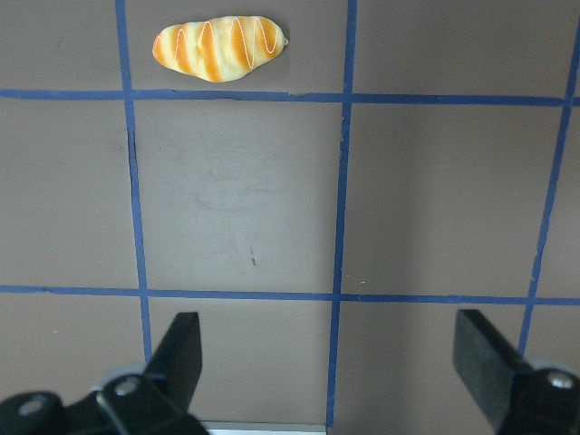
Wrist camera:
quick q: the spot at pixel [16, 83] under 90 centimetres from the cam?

yes

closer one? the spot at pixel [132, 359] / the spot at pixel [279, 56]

the spot at pixel [279, 56]

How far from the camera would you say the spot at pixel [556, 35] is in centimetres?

44.0 centimetres

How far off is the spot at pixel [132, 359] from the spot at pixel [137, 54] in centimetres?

38.2 centimetres

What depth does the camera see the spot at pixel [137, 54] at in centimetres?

45.4 centimetres

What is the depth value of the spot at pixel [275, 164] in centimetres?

48.5 centimetres

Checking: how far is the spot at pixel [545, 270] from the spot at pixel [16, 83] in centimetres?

64.9 centimetres

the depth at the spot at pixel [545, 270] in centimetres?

51.6 centimetres

